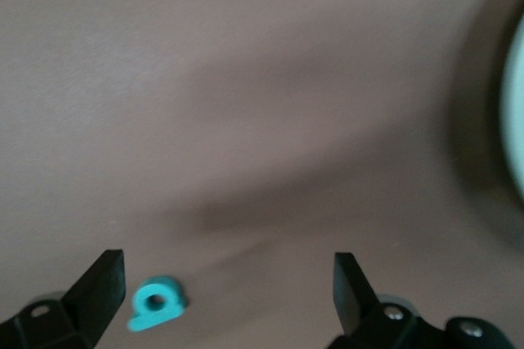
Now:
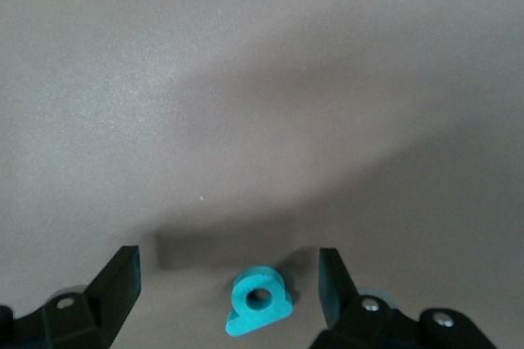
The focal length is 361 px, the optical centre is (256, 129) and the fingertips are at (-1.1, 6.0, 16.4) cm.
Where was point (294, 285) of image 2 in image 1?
[186, 292]
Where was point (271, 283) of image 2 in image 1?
[167, 290]
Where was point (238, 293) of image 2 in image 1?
[139, 297]
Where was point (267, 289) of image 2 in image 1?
[162, 295]
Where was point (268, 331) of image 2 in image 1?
[162, 328]
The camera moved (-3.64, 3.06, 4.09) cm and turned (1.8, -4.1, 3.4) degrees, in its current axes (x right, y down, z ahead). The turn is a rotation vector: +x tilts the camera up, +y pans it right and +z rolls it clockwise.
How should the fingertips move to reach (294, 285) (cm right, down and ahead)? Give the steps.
Same point in image 1: (186, 292)
Lens distortion: small
With the camera's turn undone = (186, 292) rotated by (-1.8, 4.1, -3.4) degrees = (222, 307)
Parallax in x = 222 - 294 = -72 px
Pixels from centre = 222 - 256 = -34 px
Depth = (focal length · move right - pixels from centre · move ahead) / parallax = (361 · (-3.64) - (-34) · 4.09) / (-72) = (-1314.04 - (-139.06)) / (-72) = -1174.98 / (-72) = 16.3 cm
Right of the camera = (x - centre x) · depth / focal length = (294 - 256) · 16.3 / 361 = 1.7 cm
Down from the camera = (y - centre y) · depth / focal length = (285 - 129) · 16.3 / 361 = 7.0 cm
From the fingertips = (right, down, depth) - fingertips = (1.7, 7.0, 16.3) - (-1.1, 6.0, 16.4) = (2.8, 1.0, -0.1) cm
Between the fingers? maybe
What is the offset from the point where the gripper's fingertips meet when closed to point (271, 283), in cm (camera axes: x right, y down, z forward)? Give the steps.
Same point in image 1: (167, 290)
Lens distortion: small
With the camera's turn undone = (167, 290) rotated by (-1.8, 4.1, -3.4) degrees = (203, 306)
Parallax in x = 203 - 271 = -68 px
Pixels from centre = 203 - 256 = -53 px
Depth = (focal length · move right - pixels from centre · move ahead) / parallax = (361 · (-3.64) - (-53) · 4.09) / (-68) = (-1314.04 - (-216.77)) / (-68) = -1097.27 / (-68) = 16.1 cm
Right of the camera = (x - centre x) · depth / focal length = (271 - 256) · 16.1 / 361 = 0.7 cm
Down from the camera = (y - centre y) · depth / focal length = (283 - 129) · 16.1 / 361 = 6.9 cm
From the fingertips = (right, down, depth) - fingertips = (0.7, 6.9, 16.1) - (-1.1, 6.0, 16.4) = (1.8, 0.9, -0.3) cm
Between the fingers? yes
